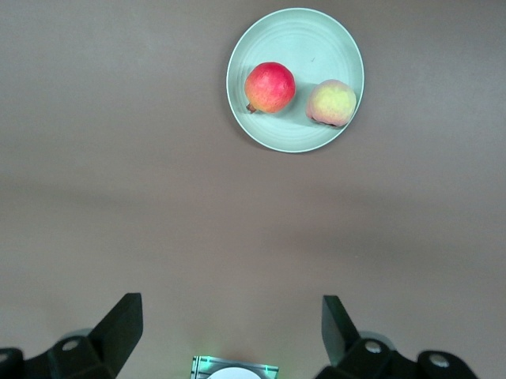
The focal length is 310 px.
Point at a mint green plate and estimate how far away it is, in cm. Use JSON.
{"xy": [303, 39], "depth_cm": 49.8}
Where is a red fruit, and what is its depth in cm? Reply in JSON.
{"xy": [269, 86], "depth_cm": 45.5}
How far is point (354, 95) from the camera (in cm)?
46.8
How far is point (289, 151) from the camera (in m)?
0.538
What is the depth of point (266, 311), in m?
0.650
